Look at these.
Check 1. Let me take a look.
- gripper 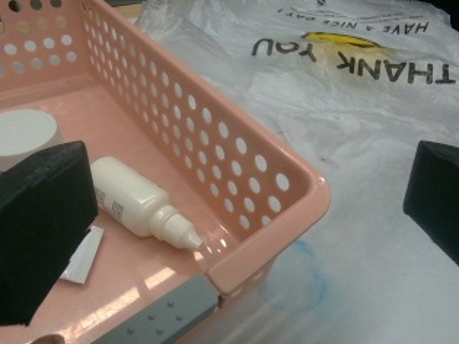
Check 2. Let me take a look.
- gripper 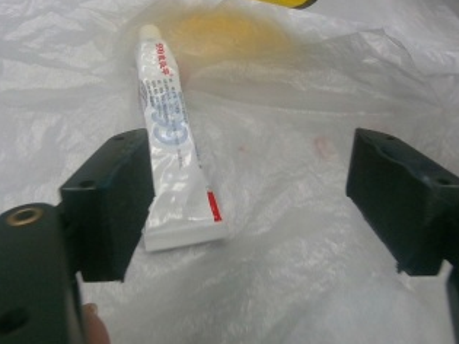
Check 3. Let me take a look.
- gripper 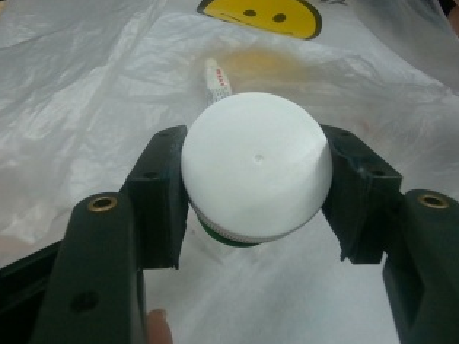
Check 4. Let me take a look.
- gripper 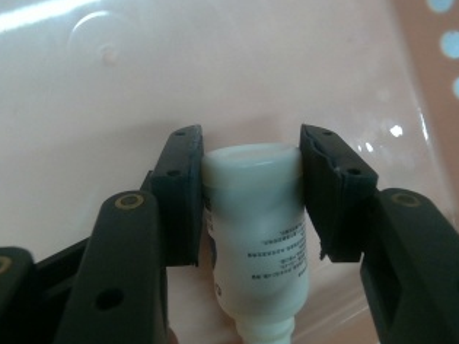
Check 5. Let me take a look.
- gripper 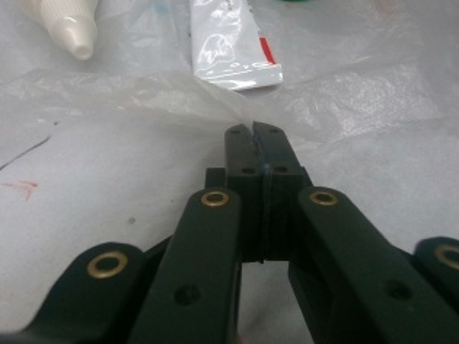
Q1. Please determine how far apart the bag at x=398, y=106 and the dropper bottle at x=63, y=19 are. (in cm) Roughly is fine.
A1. Around 12 centimetres.

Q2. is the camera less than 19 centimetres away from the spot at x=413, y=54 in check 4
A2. Yep.

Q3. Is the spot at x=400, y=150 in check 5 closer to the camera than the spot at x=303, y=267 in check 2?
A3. Yep.

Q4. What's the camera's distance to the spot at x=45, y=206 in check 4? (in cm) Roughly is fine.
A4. Around 11 centimetres.

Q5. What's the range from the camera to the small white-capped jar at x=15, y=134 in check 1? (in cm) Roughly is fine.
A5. Around 17 centimetres.

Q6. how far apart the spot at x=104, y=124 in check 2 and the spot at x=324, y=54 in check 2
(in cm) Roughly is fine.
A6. Around 14 centimetres.

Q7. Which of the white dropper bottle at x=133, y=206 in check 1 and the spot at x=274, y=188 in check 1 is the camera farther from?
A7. The white dropper bottle at x=133, y=206 in check 1.

